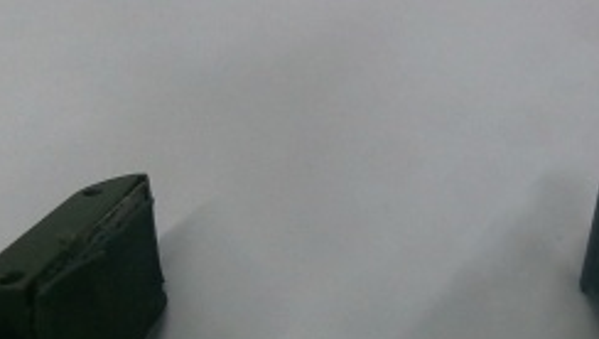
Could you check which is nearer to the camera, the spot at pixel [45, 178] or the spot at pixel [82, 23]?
the spot at pixel [45, 178]

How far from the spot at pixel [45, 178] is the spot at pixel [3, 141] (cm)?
1.4 cm

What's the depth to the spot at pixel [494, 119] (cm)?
11.8 cm

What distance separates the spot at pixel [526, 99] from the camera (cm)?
12.0 cm

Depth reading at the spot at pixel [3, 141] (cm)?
12.0 cm

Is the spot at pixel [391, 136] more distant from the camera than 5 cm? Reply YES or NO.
YES

